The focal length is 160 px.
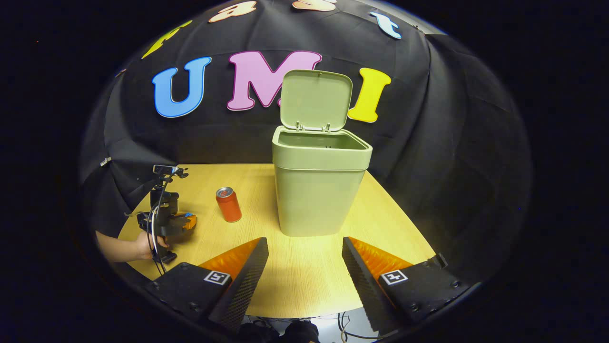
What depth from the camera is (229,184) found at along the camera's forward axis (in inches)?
24.15

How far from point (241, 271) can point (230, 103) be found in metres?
0.63

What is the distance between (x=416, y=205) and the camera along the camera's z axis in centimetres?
73.4

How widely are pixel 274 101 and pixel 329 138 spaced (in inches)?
11.46

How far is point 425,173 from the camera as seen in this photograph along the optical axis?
0.66 metres

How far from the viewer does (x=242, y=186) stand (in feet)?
1.99

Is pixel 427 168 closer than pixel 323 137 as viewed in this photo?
No

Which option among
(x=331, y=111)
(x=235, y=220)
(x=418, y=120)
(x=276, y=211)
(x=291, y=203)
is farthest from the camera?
(x=418, y=120)

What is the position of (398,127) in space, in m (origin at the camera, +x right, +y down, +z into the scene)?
(0.492, -0.292, 0.656)

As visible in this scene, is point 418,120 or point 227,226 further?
point 418,120

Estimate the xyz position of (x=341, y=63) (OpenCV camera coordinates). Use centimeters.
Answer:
(14.4, -50.5, 42.5)

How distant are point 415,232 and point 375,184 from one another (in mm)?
346

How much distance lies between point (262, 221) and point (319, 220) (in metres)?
0.19

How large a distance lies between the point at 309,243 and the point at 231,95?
2.132ft

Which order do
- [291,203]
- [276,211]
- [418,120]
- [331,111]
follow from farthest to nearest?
[418,120]
[276,211]
[331,111]
[291,203]

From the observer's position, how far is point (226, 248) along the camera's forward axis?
34.2 centimetres

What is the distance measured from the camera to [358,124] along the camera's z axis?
63.7 cm

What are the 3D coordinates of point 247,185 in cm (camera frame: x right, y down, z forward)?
(-24.5, 3.9, 62.2)

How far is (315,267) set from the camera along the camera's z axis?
12.96 inches

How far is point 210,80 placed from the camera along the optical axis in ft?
1.29

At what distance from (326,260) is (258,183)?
17.55 inches

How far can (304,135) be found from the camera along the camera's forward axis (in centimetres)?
42.9
